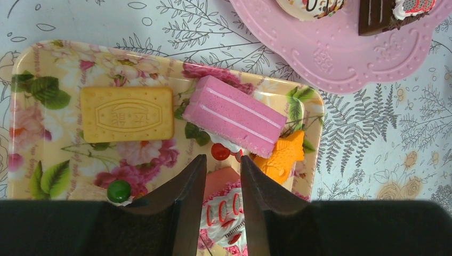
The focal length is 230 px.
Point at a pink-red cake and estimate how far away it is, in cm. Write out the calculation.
Location: (223, 110)
Opposite edges: (224, 138), (246, 94)
Size in the image = sqrt((246 - 224)^2 + (138 - 94)^2) = 49 px
Actual size ≈ 3.2 cm
Distance = focal length * actual size / size in the image = 230 * 3.2 / 49 = 15.0 cm
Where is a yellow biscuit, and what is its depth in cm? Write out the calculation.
Location: (126, 112)
Opposite edges: (82, 115), (172, 111)
Size in the image = sqrt((172 - 82)^2 + (115 - 111)^2) = 90 px
Actual size ≈ 5.4 cm
Distance = focal length * actual size / size in the image = 230 * 5.4 / 90 = 13.8 cm
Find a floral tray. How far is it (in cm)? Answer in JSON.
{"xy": [55, 161], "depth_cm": 14.6}
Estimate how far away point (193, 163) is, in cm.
12.3
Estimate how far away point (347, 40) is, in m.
0.207
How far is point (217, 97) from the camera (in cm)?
14.6
